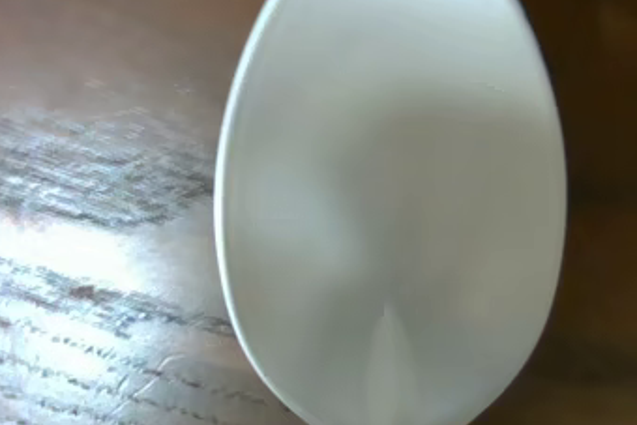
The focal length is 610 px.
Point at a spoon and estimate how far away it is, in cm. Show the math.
Location: (390, 210)
Edges: (225, 293), (551, 293)
Apparent size = 551 - 225 = 326 px
Actual size ~ 4.1 cm
Depth = focal length * actual size / apparent size = 610 * 4.1 / 326 = 7.7 cm
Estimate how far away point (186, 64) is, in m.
0.067
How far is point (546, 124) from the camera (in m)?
0.069
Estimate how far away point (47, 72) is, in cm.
6.7
